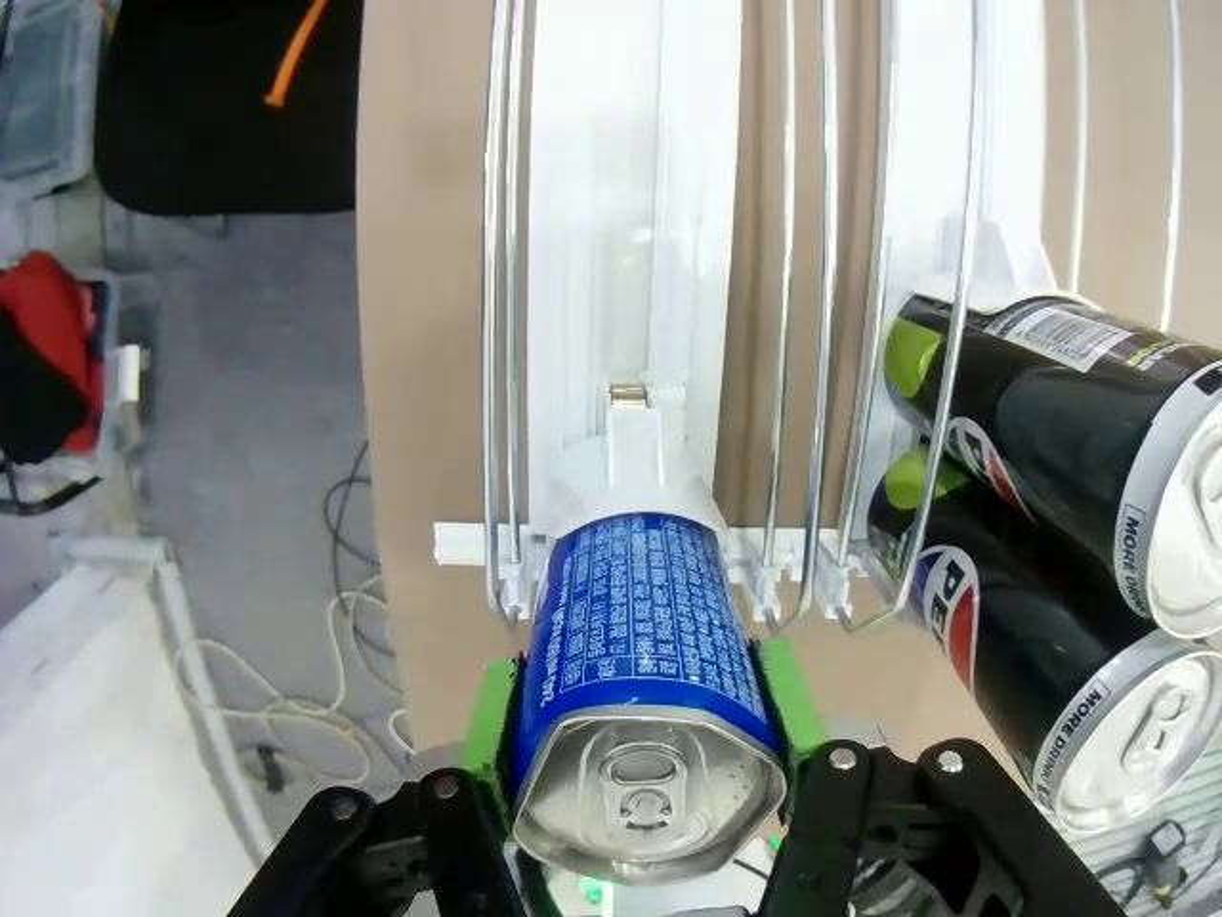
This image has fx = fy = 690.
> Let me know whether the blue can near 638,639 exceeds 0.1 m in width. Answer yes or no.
no
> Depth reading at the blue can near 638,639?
Roughly 0.125 m.
